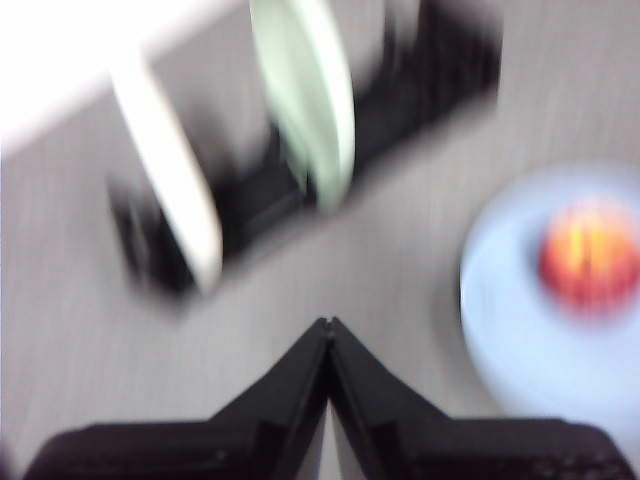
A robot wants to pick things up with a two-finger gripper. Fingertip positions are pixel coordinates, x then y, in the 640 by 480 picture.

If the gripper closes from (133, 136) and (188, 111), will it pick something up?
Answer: Yes

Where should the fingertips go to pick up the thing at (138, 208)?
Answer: [[121, 263], [177, 241]]

